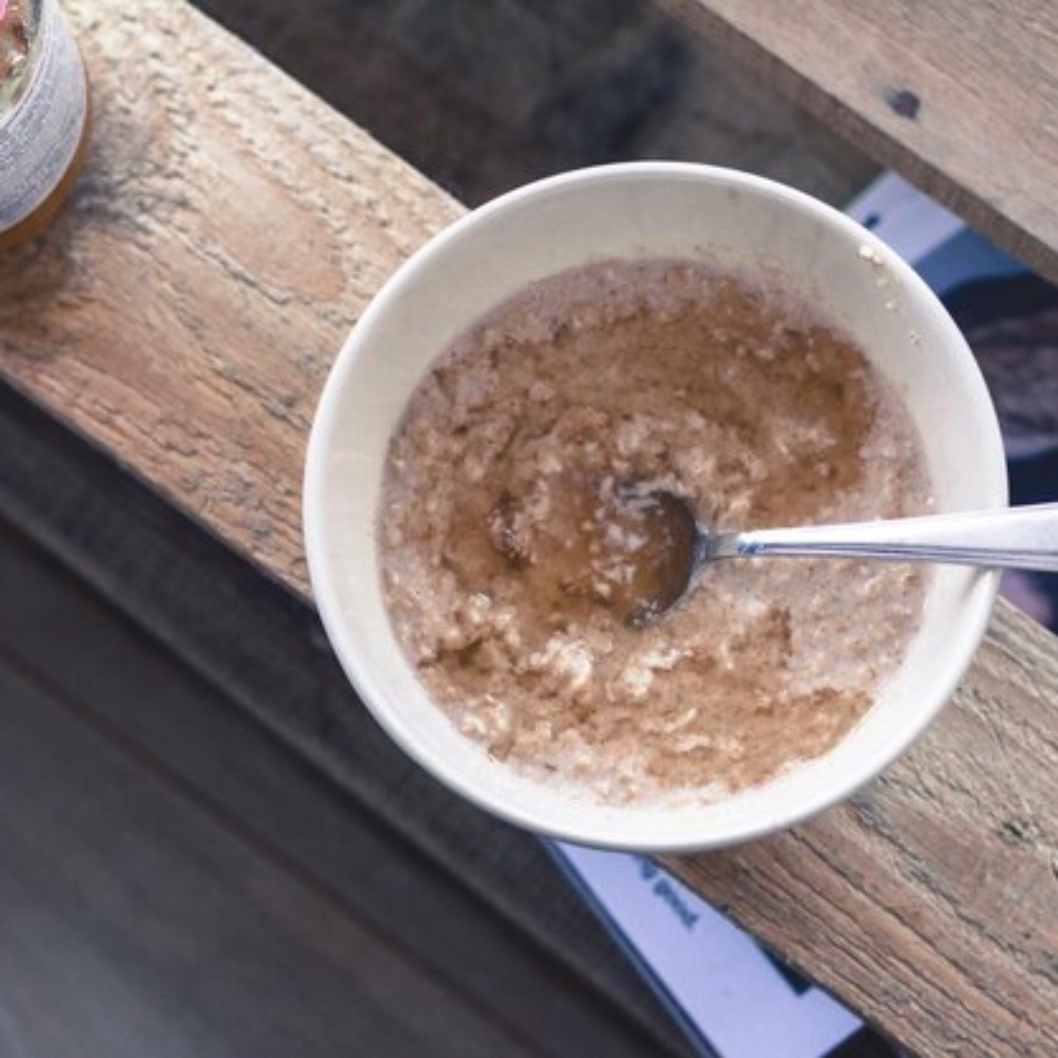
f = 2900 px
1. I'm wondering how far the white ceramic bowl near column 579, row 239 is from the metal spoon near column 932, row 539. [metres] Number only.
0.110
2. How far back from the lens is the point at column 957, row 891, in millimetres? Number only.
676
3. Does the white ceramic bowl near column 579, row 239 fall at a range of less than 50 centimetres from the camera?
no
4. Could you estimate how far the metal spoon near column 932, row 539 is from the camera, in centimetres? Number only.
60.9
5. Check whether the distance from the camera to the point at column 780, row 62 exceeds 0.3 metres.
yes
